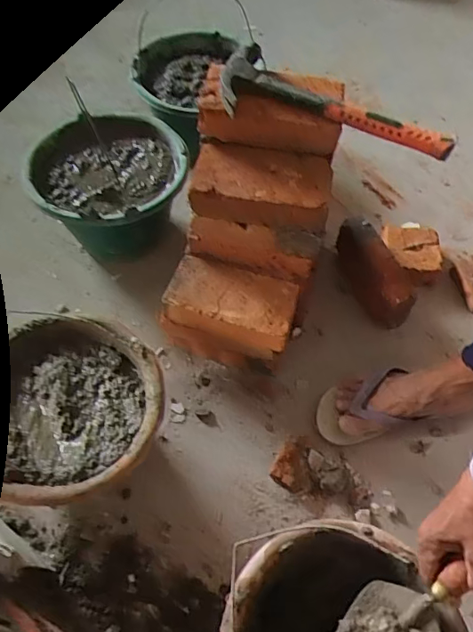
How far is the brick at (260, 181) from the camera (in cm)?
68.0
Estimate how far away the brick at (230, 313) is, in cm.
76.6
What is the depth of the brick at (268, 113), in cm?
66.7
